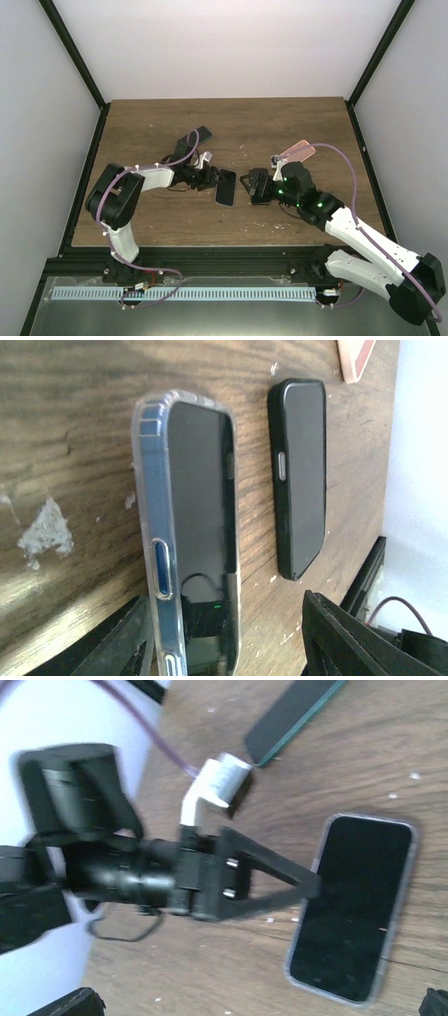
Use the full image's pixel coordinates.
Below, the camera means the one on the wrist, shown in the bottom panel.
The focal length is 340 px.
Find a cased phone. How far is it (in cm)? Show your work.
Location: (353, 906)
Edges: (327, 997), (376, 818)
Apparent span = sqrt((376 - 327)^2 + (997 - 818)^2) = 186 px
Real span: about 15.9 cm
Distance from the camera = focal length * real span / apparent span = 340 * 15.9 / 186 = 29.1 cm
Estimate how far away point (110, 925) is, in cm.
61.9
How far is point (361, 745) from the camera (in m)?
0.334
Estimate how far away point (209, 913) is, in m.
0.226
